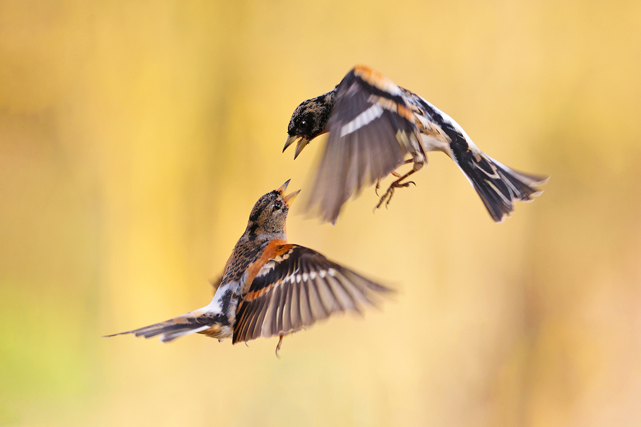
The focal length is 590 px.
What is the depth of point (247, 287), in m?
0.35
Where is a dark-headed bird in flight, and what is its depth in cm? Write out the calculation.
Location: (392, 144)
Endpoints: (290, 119), (544, 182)
Apparent size = √((544 − 290)² + (182 − 119)²) = 262 px
Real size ≈ 13.5 cm
Distance from the camera = focal length × real size / apparent size = 590 × 13.5 / 262 = 30.4 cm
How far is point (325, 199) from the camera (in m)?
0.27
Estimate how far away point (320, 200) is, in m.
0.27
